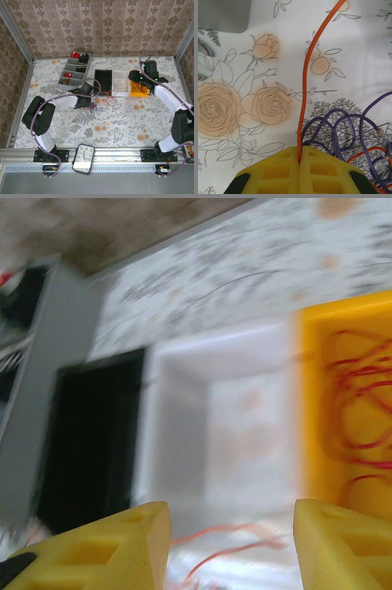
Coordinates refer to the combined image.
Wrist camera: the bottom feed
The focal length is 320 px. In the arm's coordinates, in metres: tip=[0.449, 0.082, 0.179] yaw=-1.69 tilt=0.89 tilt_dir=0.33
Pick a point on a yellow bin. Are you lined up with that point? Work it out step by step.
Yellow bin: at (311, 403)
Going straight down, the gripper lands at: (338, 506)
Offset right in the picture ≈ 0.006 m (as if seen from straight overhead; perspective puts the point's pixel left of the landing spot)
Offset up in the picture ≈ 0.058 m
Picture right, in the arm's axes = (cos(yaw), sin(yaw)) = (cos(-1.69), sin(-1.69)) = (-0.119, -0.993)
Picture up, in the arm's axes = (-sin(yaw), cos(yaw)) = (0.993, -0.119)
Move = offset right * picture right + offset up * picture up = 0.006 * (-0.119, -0.993) + 0.058 * (0.993, -0.119) = (0.057, -0.013) m
New position = tip + move = (0.449, 0.082) + (0.057, -0.013) = (0.506, 0.069) m
Length of the move = sqrt(0.057^2 + (-0.013)^2) = 0.058 m
Lined up (within 0.02 m)? 0.058 >= 0.02, so no
